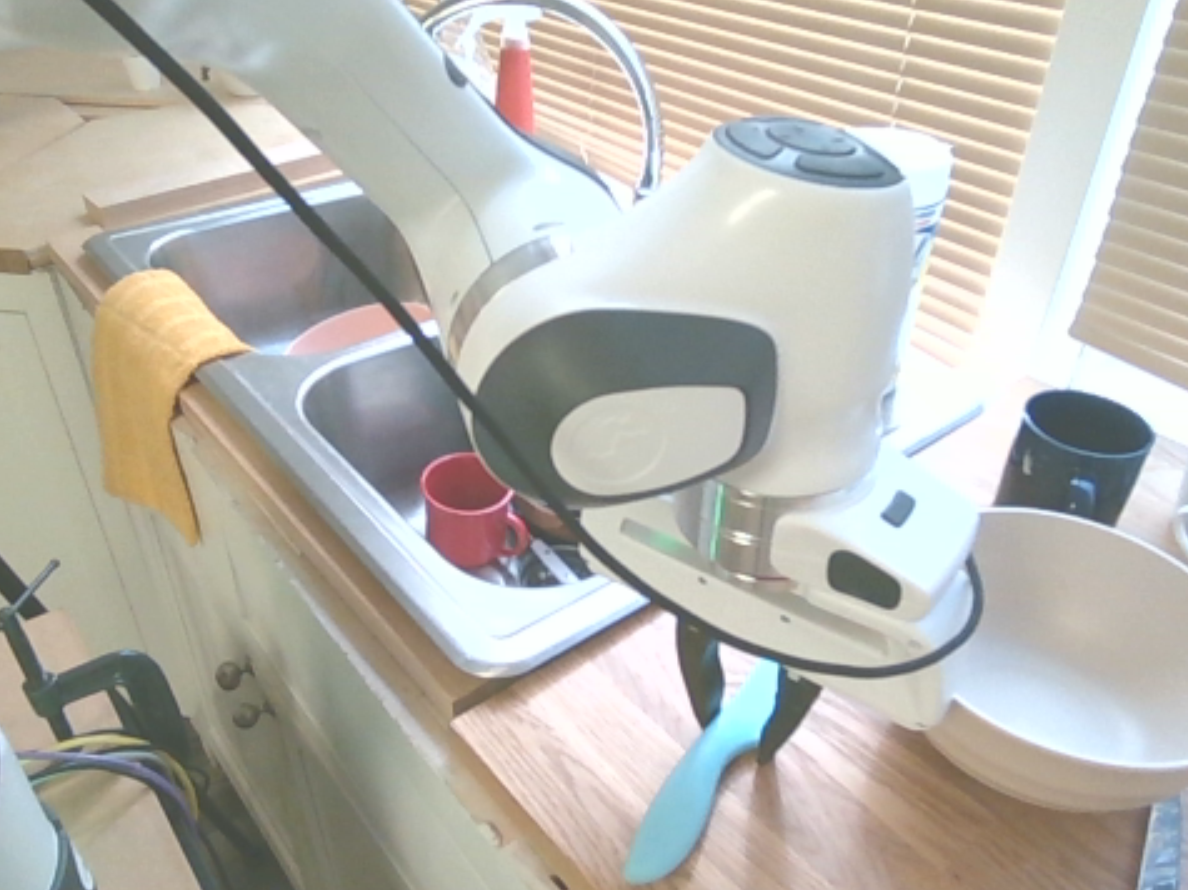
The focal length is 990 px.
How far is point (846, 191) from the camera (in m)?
0.326
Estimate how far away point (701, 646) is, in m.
0.525
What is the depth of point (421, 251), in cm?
42.3
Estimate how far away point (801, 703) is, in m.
0.497
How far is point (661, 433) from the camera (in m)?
0.344
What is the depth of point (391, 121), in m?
0.380
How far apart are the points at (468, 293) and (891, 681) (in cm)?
25.2
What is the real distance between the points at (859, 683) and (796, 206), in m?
0.233
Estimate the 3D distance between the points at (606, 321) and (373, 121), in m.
0.130
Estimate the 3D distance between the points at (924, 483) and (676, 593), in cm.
13.7
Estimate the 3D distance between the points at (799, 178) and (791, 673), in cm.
26.0
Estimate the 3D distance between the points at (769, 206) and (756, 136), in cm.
3.0
